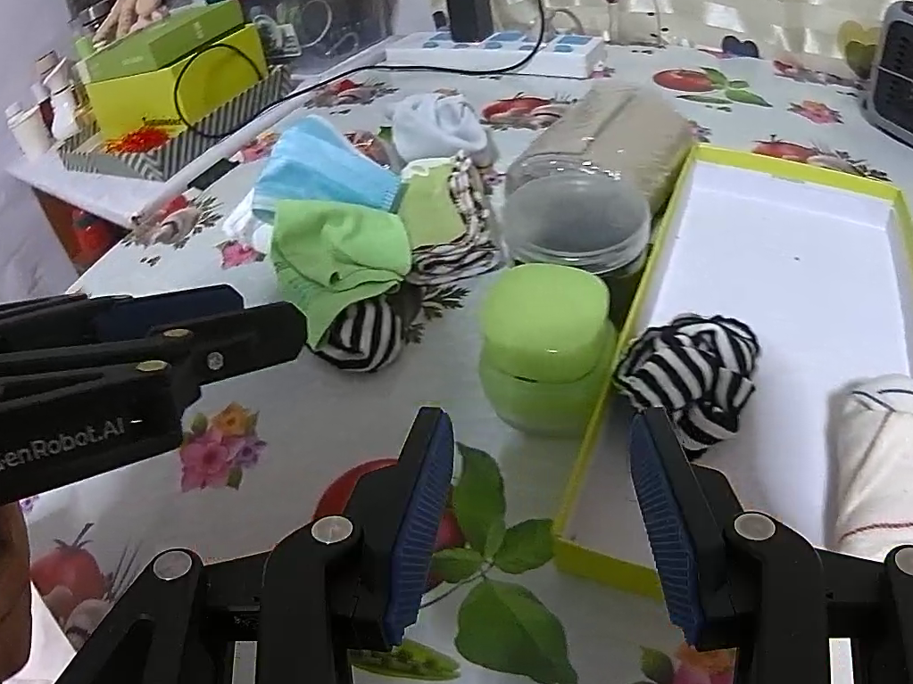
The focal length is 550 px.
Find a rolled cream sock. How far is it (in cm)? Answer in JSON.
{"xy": [892, 473], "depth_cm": 15.6}
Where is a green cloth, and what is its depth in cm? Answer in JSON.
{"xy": [340, 245], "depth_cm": 29.6}
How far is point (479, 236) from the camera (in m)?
0.304
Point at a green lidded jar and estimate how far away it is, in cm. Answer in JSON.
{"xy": [543, 343], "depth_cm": 19.9}
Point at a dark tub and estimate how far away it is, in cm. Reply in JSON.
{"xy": [575, 227], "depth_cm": 24.8}
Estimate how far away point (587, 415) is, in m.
0.219
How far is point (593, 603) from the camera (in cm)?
17.7
